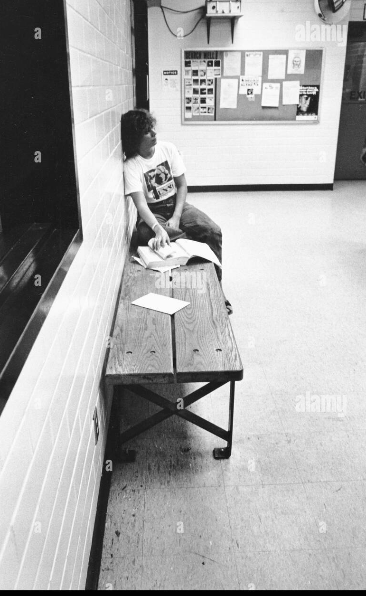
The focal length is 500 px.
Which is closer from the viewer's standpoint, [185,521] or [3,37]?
[3,37]

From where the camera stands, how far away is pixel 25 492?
91 cm

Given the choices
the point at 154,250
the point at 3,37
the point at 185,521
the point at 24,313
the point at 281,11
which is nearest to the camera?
the point at 24,313

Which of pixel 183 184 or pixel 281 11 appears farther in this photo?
pixel 281 11

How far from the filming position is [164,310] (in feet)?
7.58

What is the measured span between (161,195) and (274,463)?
77.7 inches

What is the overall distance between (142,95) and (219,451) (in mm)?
4446

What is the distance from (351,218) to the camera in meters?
5.67

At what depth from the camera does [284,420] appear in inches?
89.7

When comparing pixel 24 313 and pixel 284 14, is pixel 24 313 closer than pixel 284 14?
Yes

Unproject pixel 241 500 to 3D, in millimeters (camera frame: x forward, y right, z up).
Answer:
(1828, 212, -738)

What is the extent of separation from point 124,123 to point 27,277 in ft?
6.74

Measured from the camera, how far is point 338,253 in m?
4.49

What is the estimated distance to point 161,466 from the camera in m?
1.99

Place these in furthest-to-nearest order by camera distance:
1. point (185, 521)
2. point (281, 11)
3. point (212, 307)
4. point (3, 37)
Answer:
1. point (281, 11)
2. point (212, 307)
3. point (185, 521)
4. point (3, 37)

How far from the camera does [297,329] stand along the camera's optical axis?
3.13m

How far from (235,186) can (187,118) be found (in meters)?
1.14

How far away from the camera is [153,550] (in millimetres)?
1623

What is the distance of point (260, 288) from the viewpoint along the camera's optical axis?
12.4 ft

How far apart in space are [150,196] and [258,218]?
8.61 feet

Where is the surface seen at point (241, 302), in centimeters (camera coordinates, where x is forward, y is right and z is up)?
(355, 41, -3)

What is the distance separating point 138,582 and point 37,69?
4.82 ft

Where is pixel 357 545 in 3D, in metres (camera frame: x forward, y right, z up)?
(1.64, 0.57, -0.81)
